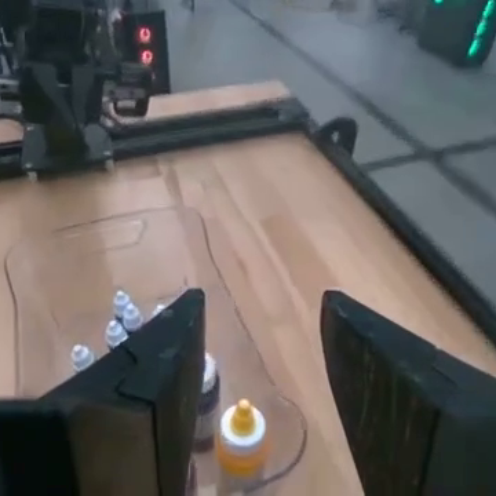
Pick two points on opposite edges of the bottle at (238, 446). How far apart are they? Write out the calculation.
Real size ≈ 3.2 cm
Endpoints: (215, 446), (266, 446)
Apparent size = 266 - 215 = 51 px
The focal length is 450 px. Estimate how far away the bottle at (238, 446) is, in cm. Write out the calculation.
Depth = focal length · real size / apparent size = 450 · 3.2 / 51 = 28.2 cm
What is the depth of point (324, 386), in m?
0.400
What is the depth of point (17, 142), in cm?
66.4
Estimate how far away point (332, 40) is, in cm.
363.1
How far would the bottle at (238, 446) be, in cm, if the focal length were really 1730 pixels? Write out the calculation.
Depth = focal length · real size / apparent size = 1730 · 3.2 / 51 = 108.5 cm
